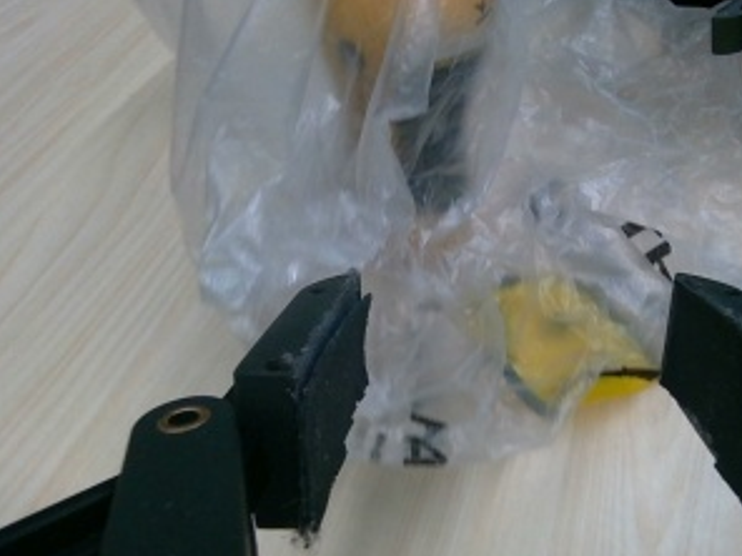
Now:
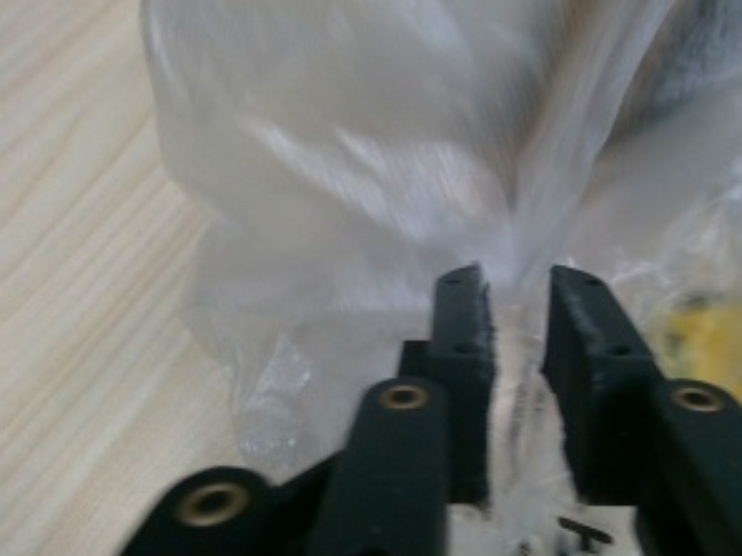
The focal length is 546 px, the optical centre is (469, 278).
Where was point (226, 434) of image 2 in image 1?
hidden
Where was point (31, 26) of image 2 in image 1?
out of view
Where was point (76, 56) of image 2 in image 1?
[35, 173]
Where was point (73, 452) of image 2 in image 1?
[46, 451]
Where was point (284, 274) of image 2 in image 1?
[202, 307]
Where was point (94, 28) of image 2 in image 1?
[48, 152]
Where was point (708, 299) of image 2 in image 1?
[519, 282]
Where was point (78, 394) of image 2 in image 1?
[48, 411]
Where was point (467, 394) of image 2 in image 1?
on the gripper
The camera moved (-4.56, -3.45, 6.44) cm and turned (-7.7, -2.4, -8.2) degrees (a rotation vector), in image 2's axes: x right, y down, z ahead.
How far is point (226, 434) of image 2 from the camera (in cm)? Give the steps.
Same point in image 1: hidden, so can't triangulate
Depth by eye ~ 15.9 cm
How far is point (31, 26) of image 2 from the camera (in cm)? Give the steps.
Same point in image 1: out of view, so can't triangulate
Depth by eye ~ 21.3 cm
